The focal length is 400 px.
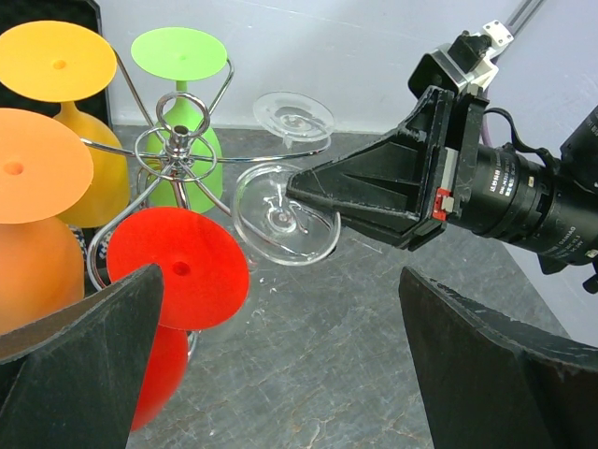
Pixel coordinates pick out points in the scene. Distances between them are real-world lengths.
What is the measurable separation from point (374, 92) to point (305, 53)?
218mm

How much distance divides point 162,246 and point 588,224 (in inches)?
10.03

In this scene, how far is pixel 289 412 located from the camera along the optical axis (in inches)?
20.43

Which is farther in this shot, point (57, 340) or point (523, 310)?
point (523, 310)

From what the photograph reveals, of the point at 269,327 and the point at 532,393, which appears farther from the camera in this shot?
the point at 269,327

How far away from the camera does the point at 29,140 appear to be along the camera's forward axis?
0.214m

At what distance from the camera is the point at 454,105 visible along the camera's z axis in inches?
10.34

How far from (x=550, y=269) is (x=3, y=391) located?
328 mm

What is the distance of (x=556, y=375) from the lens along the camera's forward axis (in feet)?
0.214

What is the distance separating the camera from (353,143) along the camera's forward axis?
0.950 m

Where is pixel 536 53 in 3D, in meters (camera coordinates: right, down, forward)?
(0.509, -0.366, 0.873)

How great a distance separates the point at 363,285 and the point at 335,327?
104 mm

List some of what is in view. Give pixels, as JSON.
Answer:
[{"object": "clear wine glass", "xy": [281, 218]}, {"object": "red glass", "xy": [177, 267]}]

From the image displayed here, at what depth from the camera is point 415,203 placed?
246mm

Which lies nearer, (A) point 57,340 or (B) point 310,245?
(A) point 57,340

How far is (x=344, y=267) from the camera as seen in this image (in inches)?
27.67

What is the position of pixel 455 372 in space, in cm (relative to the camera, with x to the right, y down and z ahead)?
(3.9, 3.7, 10.2)

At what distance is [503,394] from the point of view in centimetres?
8.0
